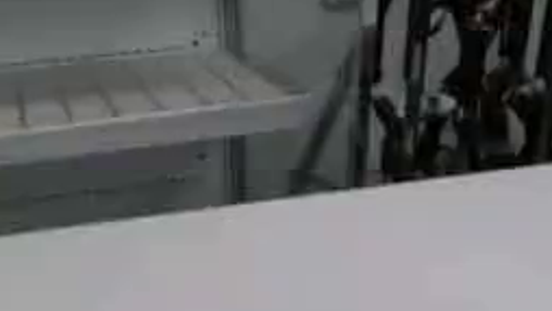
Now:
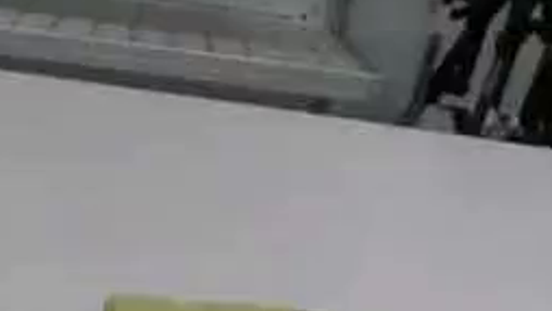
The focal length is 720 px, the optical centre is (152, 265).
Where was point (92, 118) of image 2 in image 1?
[44, 302]
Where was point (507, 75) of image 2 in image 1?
[425, 55]
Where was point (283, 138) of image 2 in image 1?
[300, 253]
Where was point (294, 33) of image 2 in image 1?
[191, 62]
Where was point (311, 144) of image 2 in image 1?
[339, 252]
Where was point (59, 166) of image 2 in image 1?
out of view
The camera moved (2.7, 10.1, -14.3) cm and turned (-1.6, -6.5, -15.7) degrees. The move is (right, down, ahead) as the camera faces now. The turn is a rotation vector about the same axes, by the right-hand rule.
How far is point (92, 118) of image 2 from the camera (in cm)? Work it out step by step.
Same point in image 1: (44, 302)
Lens distortion: small
With the camera's turn undone = (44, 302) rotated by (1.6, 6.5, 15.7) degrees = (122, 263)
Shift in y = 263 − 118 = 145 px
Pixels from centre = 263 − 265 = -2 px
Depth = (focal length × move down − pixels from centre × move ahead) / shift = (720 × 10.1 − (-2) × (-14.3)) / 145 = (7272 − 28.6) / 145 = 7243.4 / 145 = 50.0 cm
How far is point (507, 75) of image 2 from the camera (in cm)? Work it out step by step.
Same point in image 1: (425, 55)
Lens distortion: small
With the camera's turn undone = (425, 55) rotated by (1.6, 6.5, 15.7) degrees = (578, 120)
Shift in x = 578 − 507 = 71 px
Pixels from centre = 578 − 152 = 426 px
Depth = (focal length × move right − pixels from centre × move ahead) / shift = (720 × 2.7 − 426 × (-14.3)) / 71 = (1944 − (-6091.8)) / 71 = 8035.8 / 71 = 113.2 cm
